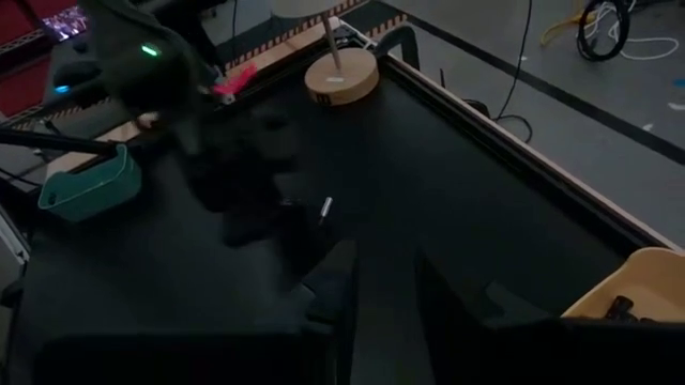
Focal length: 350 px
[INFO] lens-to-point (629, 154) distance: 1.38 m
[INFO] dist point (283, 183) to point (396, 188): 0.18 m
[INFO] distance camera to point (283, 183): 0.55 m
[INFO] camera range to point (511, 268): 0.38 m
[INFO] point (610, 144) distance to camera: 1.43 m
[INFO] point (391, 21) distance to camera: 2.41 m
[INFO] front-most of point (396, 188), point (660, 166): point (396, 188)
